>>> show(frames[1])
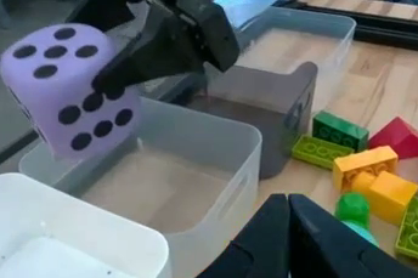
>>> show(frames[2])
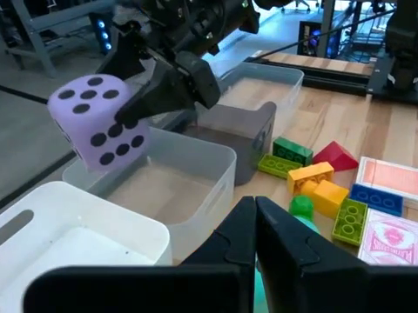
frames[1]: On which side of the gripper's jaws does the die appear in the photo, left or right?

Left.

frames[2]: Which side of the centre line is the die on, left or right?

Left.

